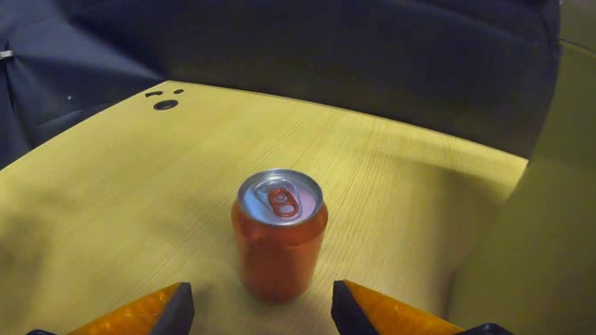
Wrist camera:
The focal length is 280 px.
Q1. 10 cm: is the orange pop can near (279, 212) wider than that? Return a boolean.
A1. false

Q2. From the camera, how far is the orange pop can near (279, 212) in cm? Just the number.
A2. 16.0

